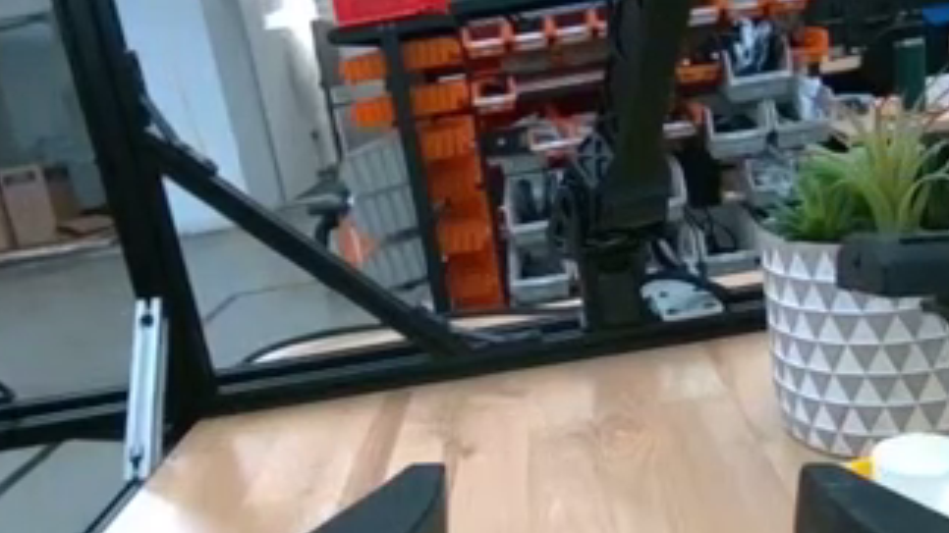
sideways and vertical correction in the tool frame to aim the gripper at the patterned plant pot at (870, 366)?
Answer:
right: 17.1 centimeters, down: 13.9 centimeters
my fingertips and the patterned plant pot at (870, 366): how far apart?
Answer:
43.7 centimeters
